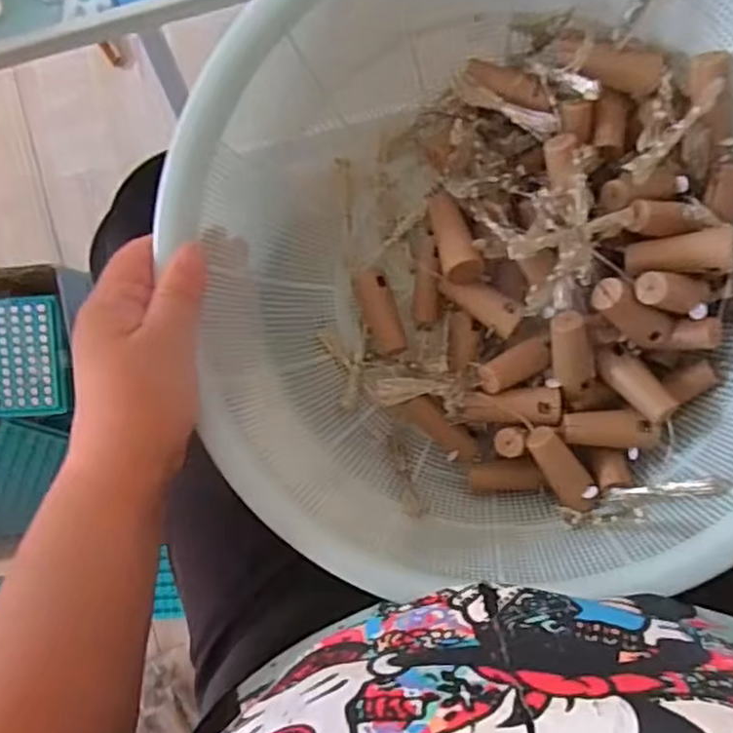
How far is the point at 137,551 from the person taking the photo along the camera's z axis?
12.64 inches

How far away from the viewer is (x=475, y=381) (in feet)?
1.271

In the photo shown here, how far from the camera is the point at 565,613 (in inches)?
10.07

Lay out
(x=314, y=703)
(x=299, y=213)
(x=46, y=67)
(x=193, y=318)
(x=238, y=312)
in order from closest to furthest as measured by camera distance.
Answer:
1. (x=314, y=703)
2. (x=193, y=318)
3. (x=238, y=312)
4. (x=299, y=213)
5. (x=46, y=67)

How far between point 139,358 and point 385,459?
0.160 metres

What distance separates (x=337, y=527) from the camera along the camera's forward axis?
34.8 centimetres

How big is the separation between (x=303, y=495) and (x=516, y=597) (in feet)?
0.419

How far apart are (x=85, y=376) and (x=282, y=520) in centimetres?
11.2

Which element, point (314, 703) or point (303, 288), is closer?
point (314, 703)

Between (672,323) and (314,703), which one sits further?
(672,323)

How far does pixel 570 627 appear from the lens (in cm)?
24.5

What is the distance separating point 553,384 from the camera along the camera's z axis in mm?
389

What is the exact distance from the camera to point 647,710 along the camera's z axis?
0.642 ft

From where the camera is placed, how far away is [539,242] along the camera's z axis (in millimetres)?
345

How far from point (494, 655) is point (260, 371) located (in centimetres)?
21.1

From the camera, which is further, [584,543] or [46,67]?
[46,67]

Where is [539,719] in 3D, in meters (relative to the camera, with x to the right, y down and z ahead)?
(0.050, 0.103, 0.196)

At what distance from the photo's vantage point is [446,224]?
1.294ft

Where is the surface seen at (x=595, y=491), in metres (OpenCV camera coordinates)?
(0.123, 0.069, 0.373)

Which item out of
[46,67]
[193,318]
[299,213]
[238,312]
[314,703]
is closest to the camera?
[314,703]

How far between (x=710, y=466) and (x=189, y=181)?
296mm

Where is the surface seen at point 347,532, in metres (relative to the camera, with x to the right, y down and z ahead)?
(-0.009, 0.085, 0.348)

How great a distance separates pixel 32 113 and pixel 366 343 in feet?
2.368
